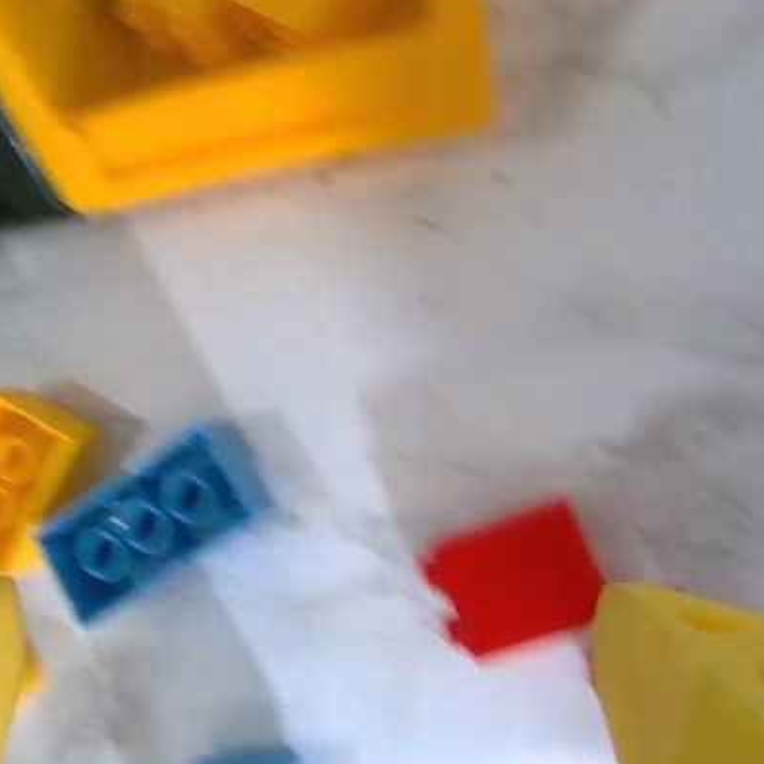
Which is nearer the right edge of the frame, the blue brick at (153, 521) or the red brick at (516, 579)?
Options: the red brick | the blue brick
the red brick
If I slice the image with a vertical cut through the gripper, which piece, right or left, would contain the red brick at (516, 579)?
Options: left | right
right
